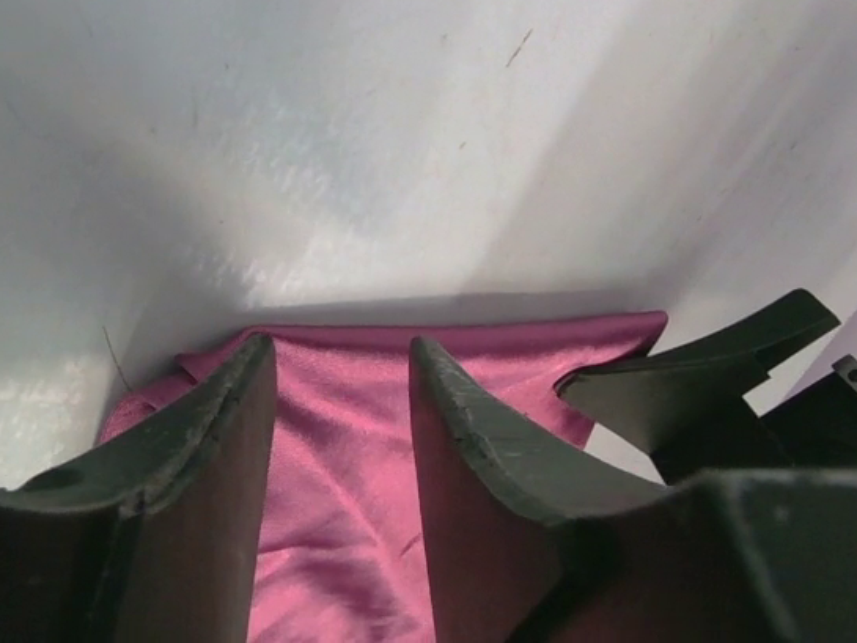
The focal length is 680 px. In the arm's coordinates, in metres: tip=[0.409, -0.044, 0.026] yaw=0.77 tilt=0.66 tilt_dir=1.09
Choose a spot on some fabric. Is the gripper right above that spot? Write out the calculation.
Fabric: at (343, 576)
Spot straight below the gripper: (297, 314)
Gap right in the picture ≈ 0.011 m
Gap up in the picture ≈ -0.141 m
Picture right, in the arm's axes = (cos(yaw), sin(yaw)) = (cos(0.77), sin(0.77)) = (0.718, 0.696)
Picture up, in the arm's axes = (-sin(yaw), cos(yaw)) = (-0.696, 0.718)
Move = gap right * picture right + gap up * picture up = 0.011 * (0.718, 0.696) + (-0.141) * (-0.696, 0.718) = (0.106, -0.094) m
New position = tip + move = (0.409, -0.044) + (0.106, -0.094) = (0.515, -0.138) m
Length of the move = sqrt(0.106^2 + (-0.094)^2) = 0.142 m
Lined up (within 0.02 m)? 0.142 >= 0.02, so no
